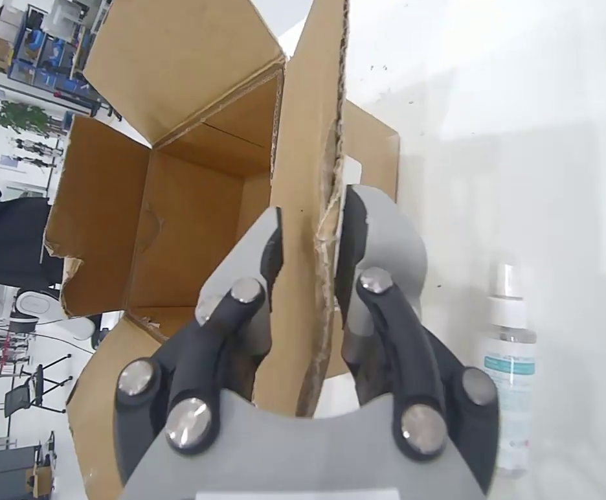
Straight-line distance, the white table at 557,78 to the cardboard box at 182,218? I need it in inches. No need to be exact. approx 18 inches
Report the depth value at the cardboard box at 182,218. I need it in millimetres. Depth: 460 millimetres.
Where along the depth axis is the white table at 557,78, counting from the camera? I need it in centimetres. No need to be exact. Close to 21 centimetres.
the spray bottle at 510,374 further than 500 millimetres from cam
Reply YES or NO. NO.
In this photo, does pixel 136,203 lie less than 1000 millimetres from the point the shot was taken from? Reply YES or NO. YES.
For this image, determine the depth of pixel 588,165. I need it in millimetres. Estimated at 198 millimetres.
